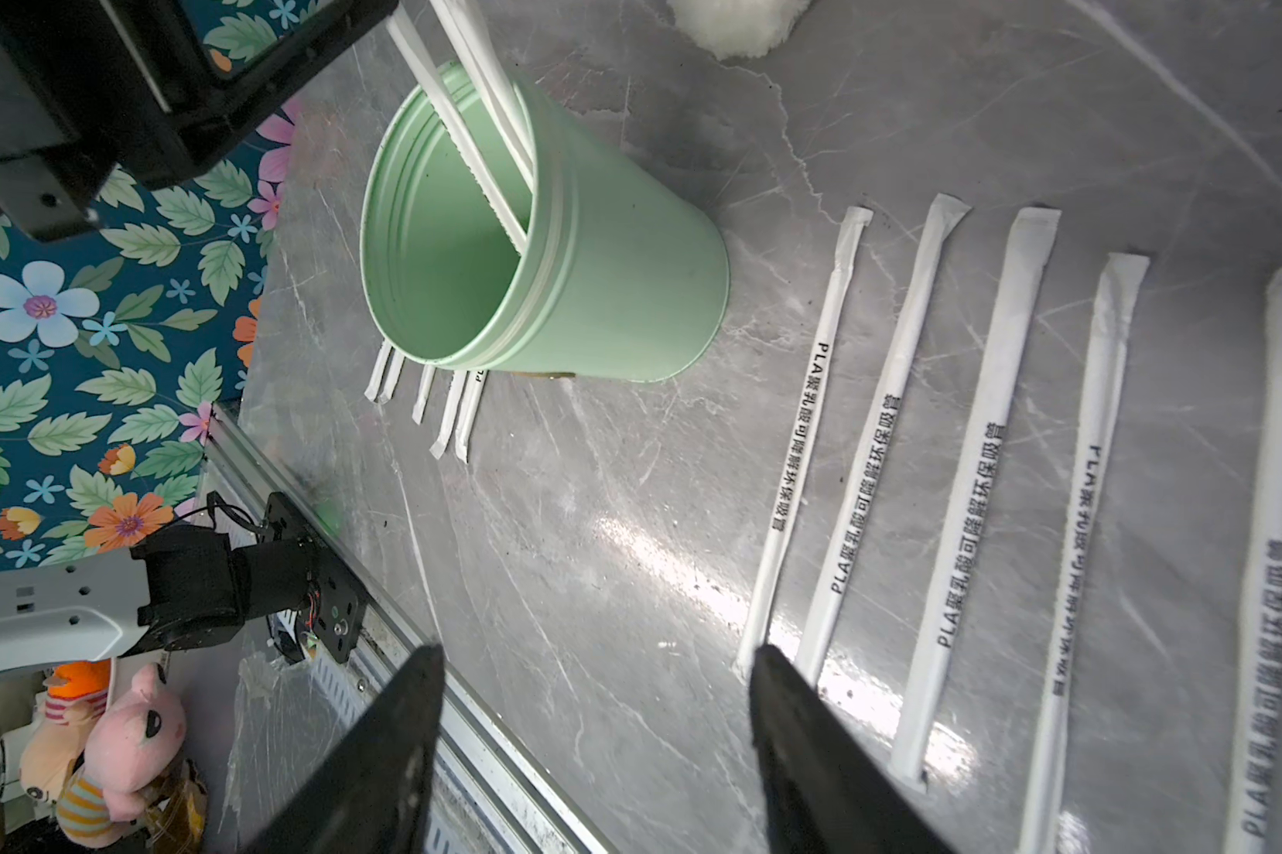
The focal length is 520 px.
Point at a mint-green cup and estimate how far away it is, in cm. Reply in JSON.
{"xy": [610, 301], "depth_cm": 20.7}
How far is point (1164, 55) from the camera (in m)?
0.191
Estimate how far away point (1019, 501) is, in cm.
20.9
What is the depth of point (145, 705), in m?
0.673
